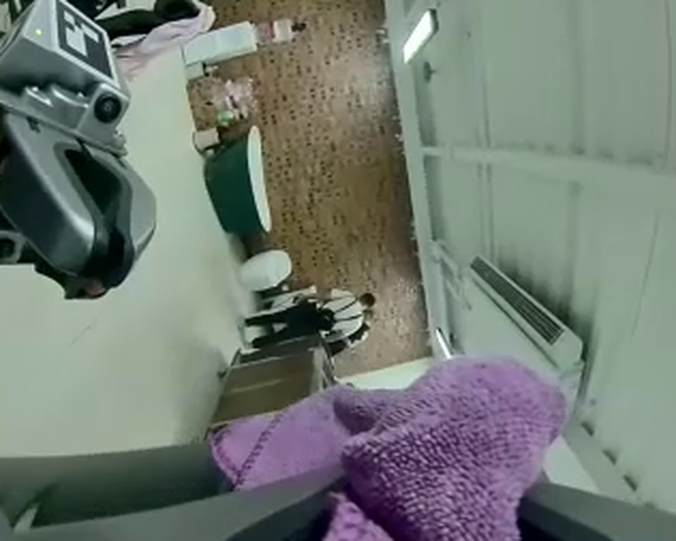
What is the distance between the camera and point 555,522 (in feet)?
0.171

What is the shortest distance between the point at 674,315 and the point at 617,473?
46.81 inches

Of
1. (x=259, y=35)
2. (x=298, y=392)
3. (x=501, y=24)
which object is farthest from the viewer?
(x=259, y=35)

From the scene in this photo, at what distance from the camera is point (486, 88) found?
2.364 metres

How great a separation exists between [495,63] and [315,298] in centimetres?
319.7

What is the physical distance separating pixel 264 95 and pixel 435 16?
2370 mm

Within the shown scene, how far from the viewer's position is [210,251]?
3759mm

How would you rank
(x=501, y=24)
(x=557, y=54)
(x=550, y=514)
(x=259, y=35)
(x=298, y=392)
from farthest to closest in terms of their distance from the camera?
(x=259, y=35), (x=298, y=392), (x=501, y=24), (x=557, y=54), (x=550, y=514)

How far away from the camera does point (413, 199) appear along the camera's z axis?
434.9cm

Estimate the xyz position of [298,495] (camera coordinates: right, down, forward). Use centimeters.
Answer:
(-1.4, 6.0, 7.8)

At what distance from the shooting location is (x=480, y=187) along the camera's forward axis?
9.506 feet

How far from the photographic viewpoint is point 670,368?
930 millimetres

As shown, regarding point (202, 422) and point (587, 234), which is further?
point (202, 422)

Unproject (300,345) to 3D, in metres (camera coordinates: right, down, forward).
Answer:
(-0.400, 0.763, 3.363)

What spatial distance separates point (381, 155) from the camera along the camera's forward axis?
422.1 centimetres

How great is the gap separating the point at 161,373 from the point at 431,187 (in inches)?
147.19

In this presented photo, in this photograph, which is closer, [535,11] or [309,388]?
[535,11]

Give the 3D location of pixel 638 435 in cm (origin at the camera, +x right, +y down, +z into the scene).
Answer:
(160.1, 90.0, 113.3)

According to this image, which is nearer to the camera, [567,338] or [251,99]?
[567,338]

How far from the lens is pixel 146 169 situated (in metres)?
2.760

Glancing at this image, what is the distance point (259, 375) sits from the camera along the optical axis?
120.99 inches

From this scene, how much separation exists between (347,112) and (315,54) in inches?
31.97

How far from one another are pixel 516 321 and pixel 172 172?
337.5 cm
